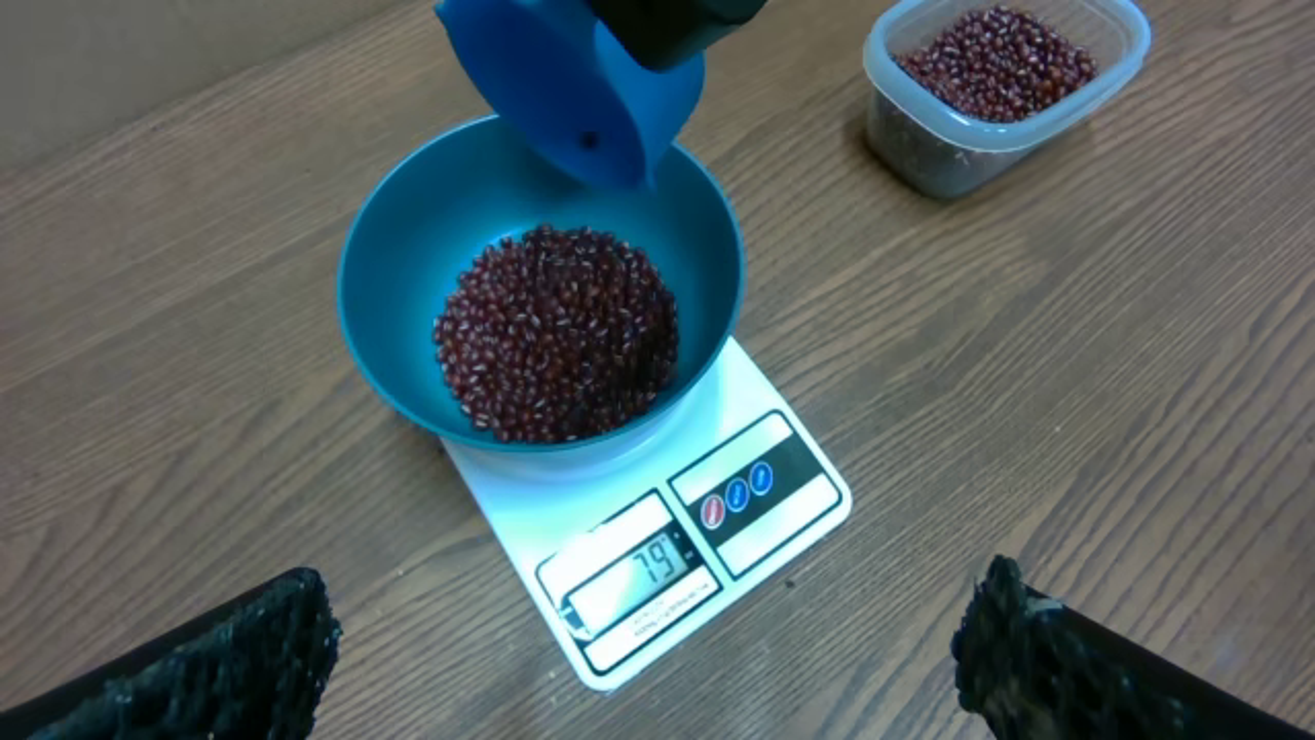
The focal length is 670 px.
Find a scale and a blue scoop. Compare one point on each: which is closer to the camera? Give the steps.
Scale: at (650, 521), depth ≈ 31.2 cm
Blue scoop: at (596, 89), depth ≈ 21.4 cm
Comparison: 21.4 < 31.2
Closer to the camera: blue scoop
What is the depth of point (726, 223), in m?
0.288
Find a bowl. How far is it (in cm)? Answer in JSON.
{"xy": [473, 192], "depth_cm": 32.7}
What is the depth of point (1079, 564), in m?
0.324
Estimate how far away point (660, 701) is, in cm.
29.7
